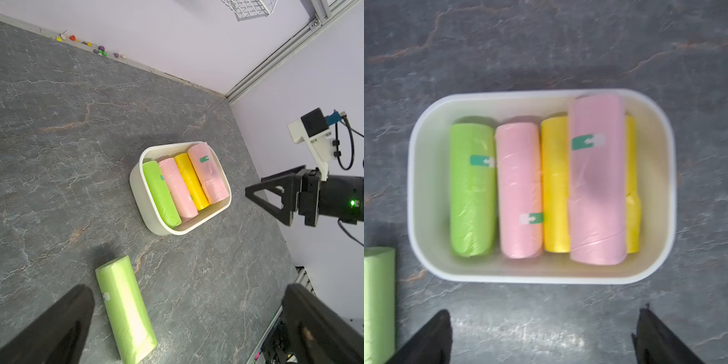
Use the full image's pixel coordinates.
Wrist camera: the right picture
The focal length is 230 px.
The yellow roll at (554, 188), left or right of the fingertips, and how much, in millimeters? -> Right: 12mm
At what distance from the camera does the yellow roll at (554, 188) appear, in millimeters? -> 224mm
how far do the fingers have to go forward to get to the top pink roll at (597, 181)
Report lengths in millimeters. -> 106mm
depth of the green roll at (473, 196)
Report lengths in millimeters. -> 229mm
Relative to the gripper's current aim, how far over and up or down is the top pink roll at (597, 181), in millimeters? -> Right: 45mm, then up: 17mm
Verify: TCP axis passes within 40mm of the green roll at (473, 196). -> No
